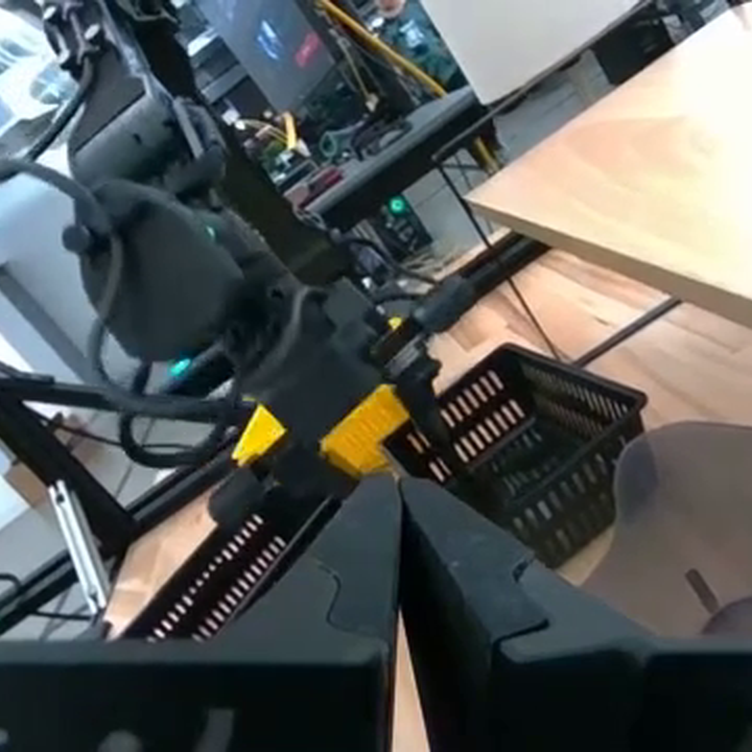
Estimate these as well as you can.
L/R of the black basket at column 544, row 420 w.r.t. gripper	Right
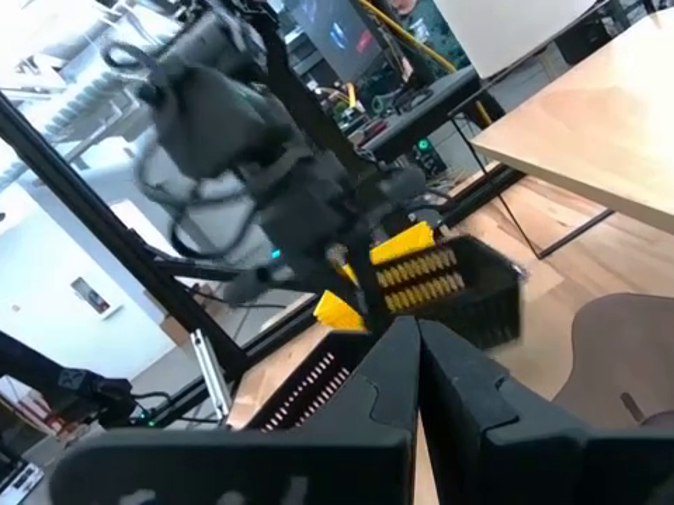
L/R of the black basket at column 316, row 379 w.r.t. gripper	Left
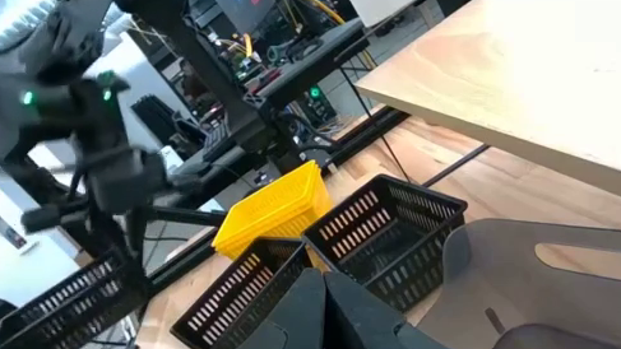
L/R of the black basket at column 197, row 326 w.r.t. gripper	Left
